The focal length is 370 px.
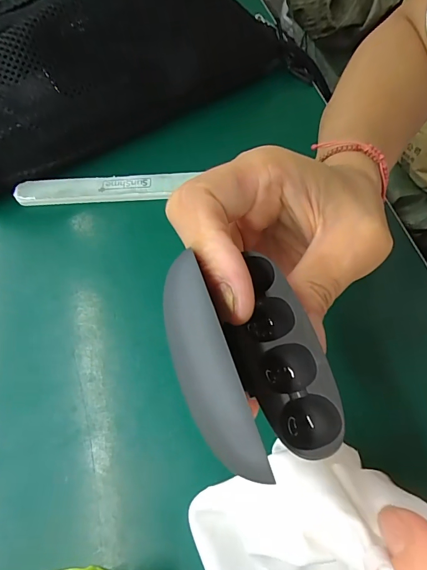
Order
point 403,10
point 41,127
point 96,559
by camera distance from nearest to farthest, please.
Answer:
point 96,559 < point 41,127 < point 403,10

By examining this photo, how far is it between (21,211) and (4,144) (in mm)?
50

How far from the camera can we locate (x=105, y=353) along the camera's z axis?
0.741ft

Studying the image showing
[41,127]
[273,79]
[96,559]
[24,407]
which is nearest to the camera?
[96,559]

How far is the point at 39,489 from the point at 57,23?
0.955 feet

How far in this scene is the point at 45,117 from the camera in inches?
10.30

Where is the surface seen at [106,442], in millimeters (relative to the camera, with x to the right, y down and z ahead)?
(-59, 86, 200)

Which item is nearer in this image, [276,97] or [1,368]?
[1,368]

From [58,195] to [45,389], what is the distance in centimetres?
14.7

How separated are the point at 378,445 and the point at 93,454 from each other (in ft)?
0.547

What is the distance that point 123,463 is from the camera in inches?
7.68

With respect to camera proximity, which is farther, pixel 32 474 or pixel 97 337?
pixel 97 337

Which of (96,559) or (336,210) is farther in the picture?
(96,559)

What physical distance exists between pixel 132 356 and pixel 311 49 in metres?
1.203

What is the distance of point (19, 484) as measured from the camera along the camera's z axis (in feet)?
0.623

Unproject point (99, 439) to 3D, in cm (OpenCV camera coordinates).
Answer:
(-6.3, 8.5, 20.1)

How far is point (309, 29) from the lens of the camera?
3.438ft

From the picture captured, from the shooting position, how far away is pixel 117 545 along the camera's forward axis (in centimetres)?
17.6

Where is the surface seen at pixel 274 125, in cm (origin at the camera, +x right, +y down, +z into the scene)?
(5.6, -14.8, 35.4)

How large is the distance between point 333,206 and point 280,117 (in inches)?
9.28

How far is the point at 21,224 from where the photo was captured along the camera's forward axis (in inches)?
10.96

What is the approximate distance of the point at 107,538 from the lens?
0.178 m

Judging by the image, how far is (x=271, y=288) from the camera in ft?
0.403
